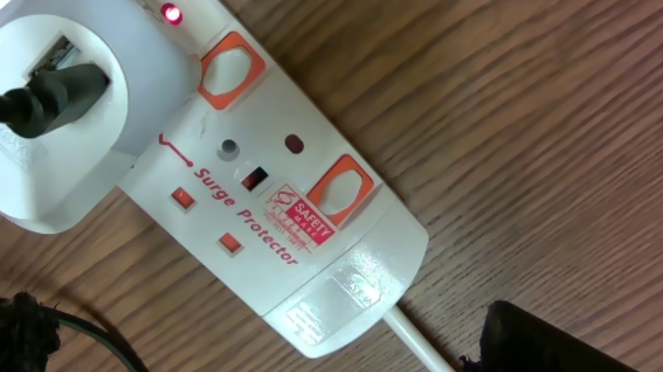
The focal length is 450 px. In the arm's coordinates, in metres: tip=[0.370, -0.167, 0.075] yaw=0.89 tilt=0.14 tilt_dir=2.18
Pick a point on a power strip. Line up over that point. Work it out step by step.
Power strip: at (255, 183)
Where the gripper would land: (262, 215)
Gap right in the picture ≈ -0.002 m
Gap up in the picture ≈ 0.011 m
Picture right, in the arm's axes = (cos(yaw), sin(yaw)) = (cos(0.89), sin(0.89)) = (0.629, 0.777)
Picture up, in the arm's axes = (-sin(yaw), cos(yaw)) = (-0.777, 0.629)
Move = gap right · picture right + gap up · picture up = -0.002 · (0.629, 0.777) + 0.011 · (-0.777, 0.629) = (-0.010, 0.005) m
Goal = tip + move = (0.370, -0.167) + (-0.010, 0.005) = (0.360, -0.162) m
Distance to move = √((-0.010)² + 0.005²) = 0.011 m
Lined up already (within 0.02 m)? 0.011 < 0.02, so yes
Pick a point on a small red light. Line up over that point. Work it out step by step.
Small red light: at (173, 12)
Where the gripper would land: (262, 215)
Gap right in the picture ≈ -0.026 m
Gap up in the picture ≈ 0.064 m
Picture right, in the arm's axes = (cos(yaw), sin(yaw)) = (cos(0.89), sin(0.89)) = (0.629, 0.777)
Picture up, in the arm's axes = (-sin(yaw), cos(yaw)) = (-0.777, 0.629)
Move = gap right · picture right + gap up · picture up = -0.026 · (0.629, 0.777) + 0.064 · (-0.777, 0.629) = (-0.066, 0.020) m
Goal = tip + move = (0.370, -0.167) + (-0.066, 0.020) = (0.304, -0.147) m
Distance to move = √((-0.066)² + 0.020²) = 0.069 m
Lined up already (within 0.02 m)? 0.069 ≥ 0.02, so no
